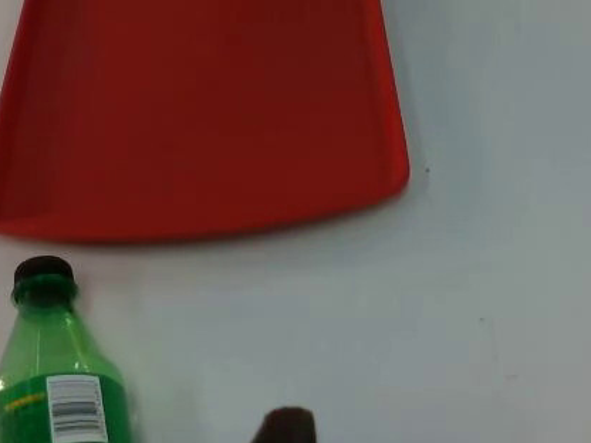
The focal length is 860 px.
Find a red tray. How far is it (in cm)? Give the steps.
Location: (199, 90)
Endpoints: (7, 68), (385, 39)
Apparent span = √((385 − 7)² + (68 − 39)²) = 379 px
Actual span ≈ 25.8 cm
Depth = focal length × actual span / apparent span = 860 × 25.8 / 379 = 58.5 cm
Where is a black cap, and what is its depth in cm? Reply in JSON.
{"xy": [34, 267], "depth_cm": 44.2}
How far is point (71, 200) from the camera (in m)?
0.53
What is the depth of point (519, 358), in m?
0.44
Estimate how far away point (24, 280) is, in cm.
43.9
